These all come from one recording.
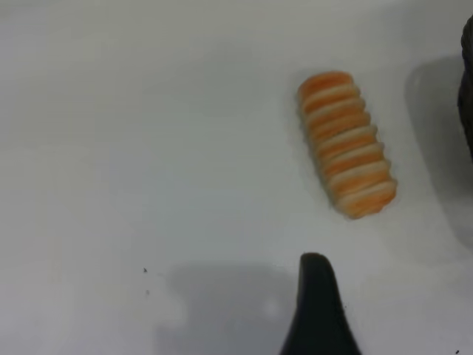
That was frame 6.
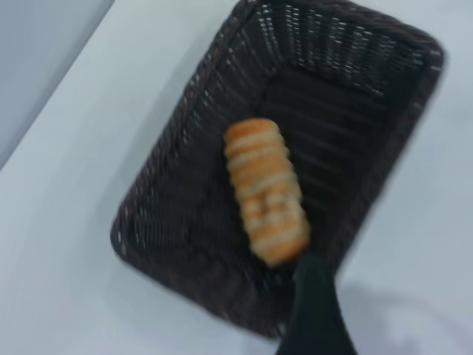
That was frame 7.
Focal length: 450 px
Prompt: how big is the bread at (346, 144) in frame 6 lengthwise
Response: 148 millimetres

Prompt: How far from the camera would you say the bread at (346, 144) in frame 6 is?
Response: 431 millimetres

